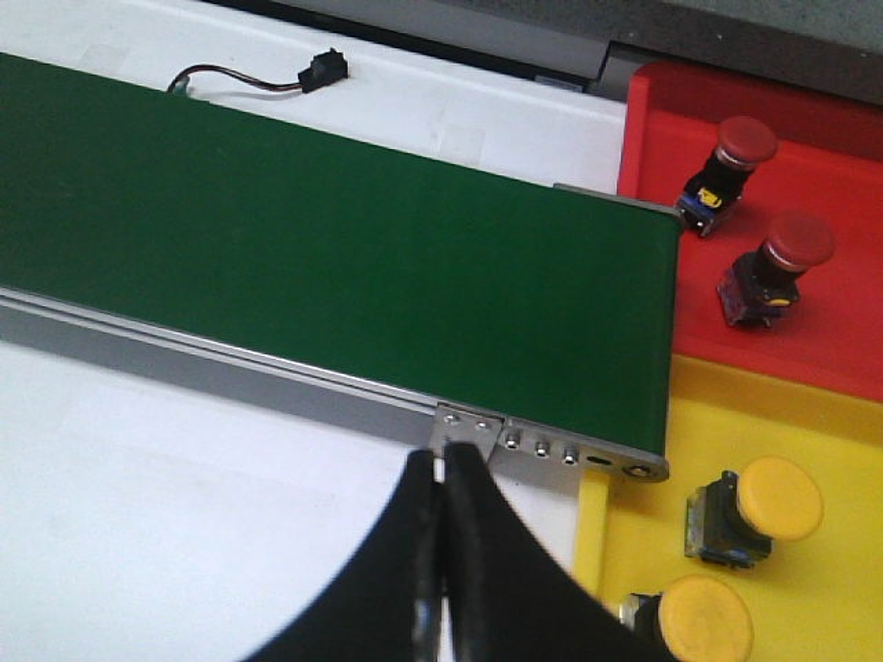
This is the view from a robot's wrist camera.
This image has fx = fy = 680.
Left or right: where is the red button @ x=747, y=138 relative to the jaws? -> right
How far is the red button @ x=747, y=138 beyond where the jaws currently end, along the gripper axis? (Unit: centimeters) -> about 33.9 cm
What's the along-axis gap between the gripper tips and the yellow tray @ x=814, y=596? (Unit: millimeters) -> about 188 mm
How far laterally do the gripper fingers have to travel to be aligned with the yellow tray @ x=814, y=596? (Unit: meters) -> right by 0.193 m
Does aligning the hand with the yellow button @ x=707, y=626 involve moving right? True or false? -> true
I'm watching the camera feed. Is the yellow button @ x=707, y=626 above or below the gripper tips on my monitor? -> below
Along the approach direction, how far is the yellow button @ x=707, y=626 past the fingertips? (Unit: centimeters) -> about 11.7 cm
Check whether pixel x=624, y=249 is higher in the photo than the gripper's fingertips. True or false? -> true
